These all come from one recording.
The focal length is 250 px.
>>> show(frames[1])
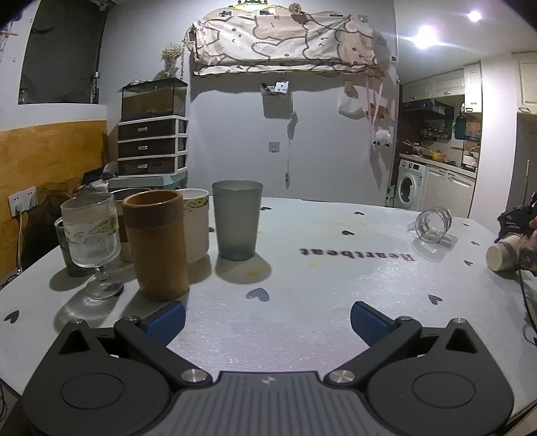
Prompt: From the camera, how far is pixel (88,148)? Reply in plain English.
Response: From the viewpoint of this photo, pixel (88,148) is 1.009 m away.

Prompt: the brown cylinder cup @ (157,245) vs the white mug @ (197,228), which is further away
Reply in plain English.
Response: Of the brown cylinder cup @ (157,245) and the white mug @ (197,228), the camera is farther from the white mug.

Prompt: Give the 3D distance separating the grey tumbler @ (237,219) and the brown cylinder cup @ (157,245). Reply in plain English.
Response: The estimated distance from the brown cylinder cup @ (157,245) to the grey tumbler @ (237,219) is 0.133 m.

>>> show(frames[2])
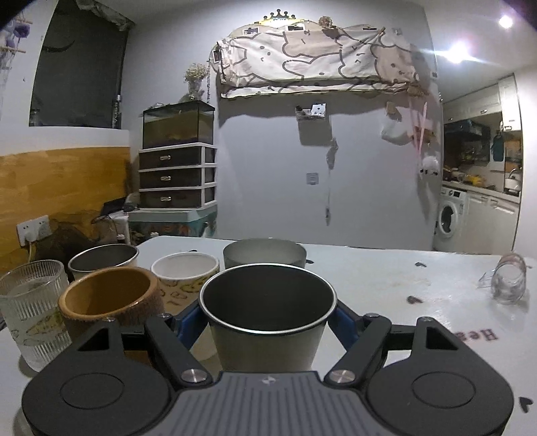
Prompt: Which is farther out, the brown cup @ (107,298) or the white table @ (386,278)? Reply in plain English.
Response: Comparing the white table @ (386,278) and the brown cup @ (107,298), the more distant object is the white table.

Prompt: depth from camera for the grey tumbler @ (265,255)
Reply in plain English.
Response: The depth of the grey tumbler @ (265,255) is 0.225 m.

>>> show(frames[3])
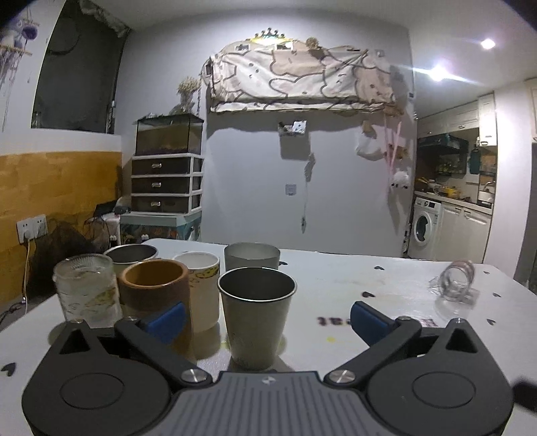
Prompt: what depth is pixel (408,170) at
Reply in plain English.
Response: From where the picture was taken, pixel (408,170) is about 1.103 m away.

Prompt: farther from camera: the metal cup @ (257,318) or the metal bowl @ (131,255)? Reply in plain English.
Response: As for the metal cup @ (257,318) and the metal bowl @ (131,255), the farther away is the metal bowl.

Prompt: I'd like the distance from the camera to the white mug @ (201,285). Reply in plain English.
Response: The depth of the white mug @ (201,285) is 0.292 m.

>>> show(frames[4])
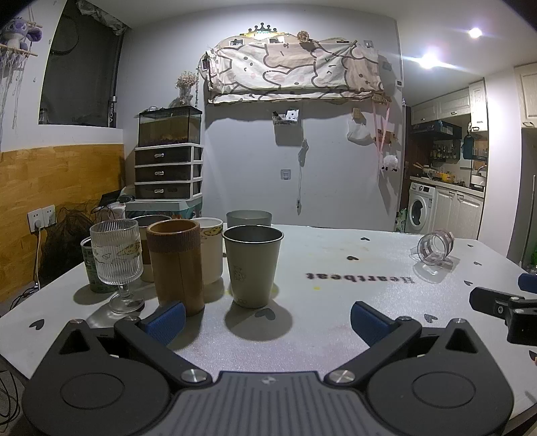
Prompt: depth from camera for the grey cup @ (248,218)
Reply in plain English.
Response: The distance between the lens and the grey cup @ (248,218) is 0.369 m.

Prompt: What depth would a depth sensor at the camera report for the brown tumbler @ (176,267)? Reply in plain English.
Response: The range from the camera to the brown tumbler @ (176,267) is 0.284 m.

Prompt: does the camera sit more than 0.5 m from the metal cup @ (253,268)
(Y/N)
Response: N

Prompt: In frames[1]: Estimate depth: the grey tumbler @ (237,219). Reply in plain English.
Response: The distance between the lens and the grey tumbler @ (237,219) is 0.348 m.

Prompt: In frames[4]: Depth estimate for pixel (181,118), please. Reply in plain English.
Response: Looking through the camera, pixel (181,118) is about 1.057 m away.

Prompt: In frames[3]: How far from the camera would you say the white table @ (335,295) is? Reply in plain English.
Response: Judging by eye, the white table @ (335,295) is 0.445 m from the camera.

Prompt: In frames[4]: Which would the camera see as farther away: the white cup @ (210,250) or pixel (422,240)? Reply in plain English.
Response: Of the pair the white cup @ (210,250) and pixel (422,240), the one farther out is pixel (422,240).

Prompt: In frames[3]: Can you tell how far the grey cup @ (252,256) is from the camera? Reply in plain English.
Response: The grey cup @ (252,256) is at a depth of 0.323 m.

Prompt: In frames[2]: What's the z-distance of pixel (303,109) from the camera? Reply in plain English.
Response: Along the camera's viewing axis, pixel (303,109) is 0.976 m out.

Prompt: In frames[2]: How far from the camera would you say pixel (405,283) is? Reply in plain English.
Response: Pixel (405,283) is at a depth of 0.383 m.

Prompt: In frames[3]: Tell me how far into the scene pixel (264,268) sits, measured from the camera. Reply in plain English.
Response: The depth at pixel (264,268) is 0.289 m.

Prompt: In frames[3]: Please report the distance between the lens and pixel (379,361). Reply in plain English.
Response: Relative to the camera, pixel (379,361) sits at a depth of 0.067 m.

